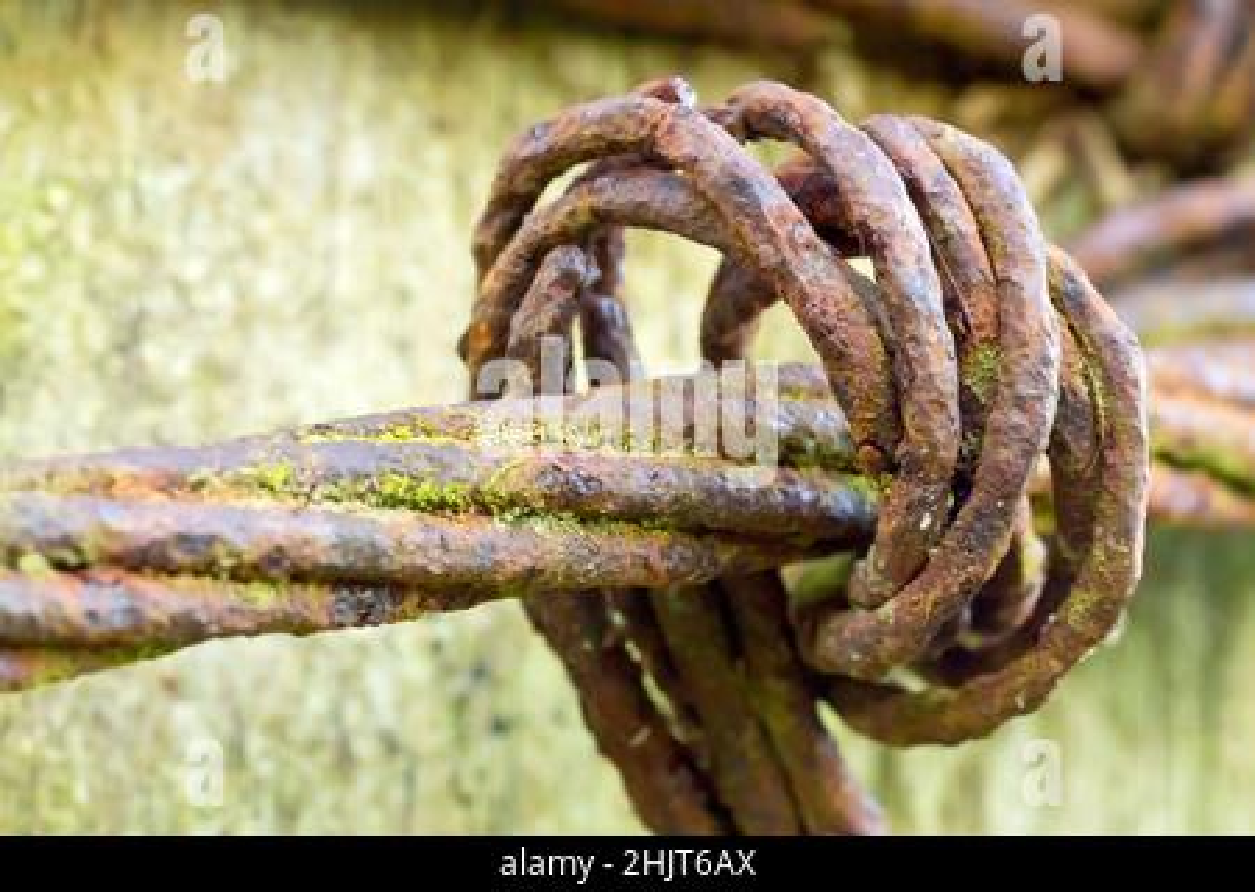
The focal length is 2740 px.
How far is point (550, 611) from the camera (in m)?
0.190
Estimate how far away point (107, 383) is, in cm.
21.8
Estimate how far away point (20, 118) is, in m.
0.220
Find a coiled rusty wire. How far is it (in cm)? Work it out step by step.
Location: (899, 383)
Edges: (665, 82), (1044, 695)
Size in the image = √((1044 - 665)² + (695 - 82)²) = 721 px
True size ≈ 4.5 cm
Depth = focal length × true size / size in the image = 2740 × 4.5 / 721 = 17.1 cm
